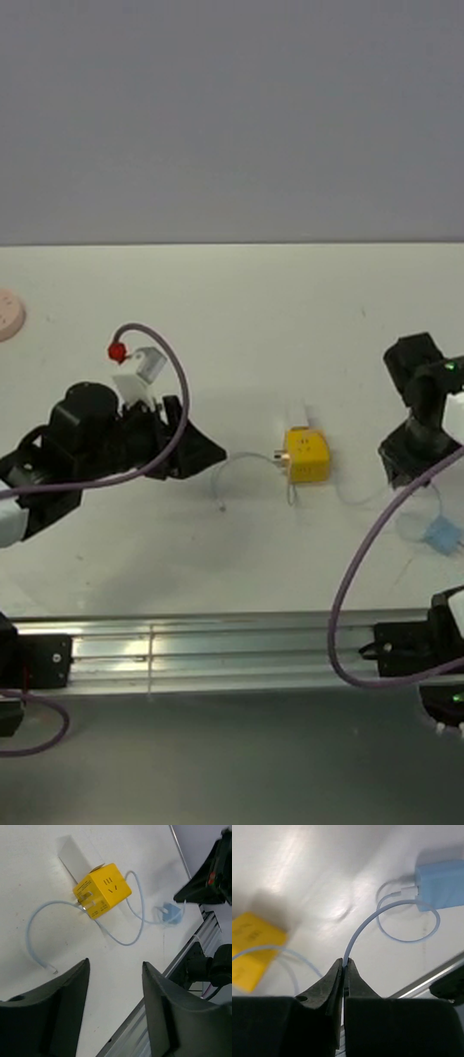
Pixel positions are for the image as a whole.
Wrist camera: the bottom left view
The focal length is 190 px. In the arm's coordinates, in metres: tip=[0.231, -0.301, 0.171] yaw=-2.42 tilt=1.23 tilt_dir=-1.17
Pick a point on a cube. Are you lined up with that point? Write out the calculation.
Cube: at (102, 890)
Spot straight below the gripper: (42, 973)
Error right in the image ~ 0.048 m
Error up in the image ~ 0.119 m
Image right, in the arm's axes = (cos(yaw), sin(yaw)) = (cos(-2.42), sin(-2.42)) = (-0.751, -0.661)
Image up, in the arm's axes = (-sin(yaw), cos(yaw)) = (0.661, -0.751)
Move = error right * image right + error up * image up = 0.048 * (-0.751, -0.661) + 0.119 * (0.661, -0.751) = (0.043, -0.121) m
Goal = tip + move = (0.231, -0.301) + (0.043, -0.121) = (0.274, -0.422) m
Length of the move = sqrt(0.043**2 + (-0.121)**2) = 0.128 m
Lined up (within 0.02 m)? 0.128 >= 0.02, so no
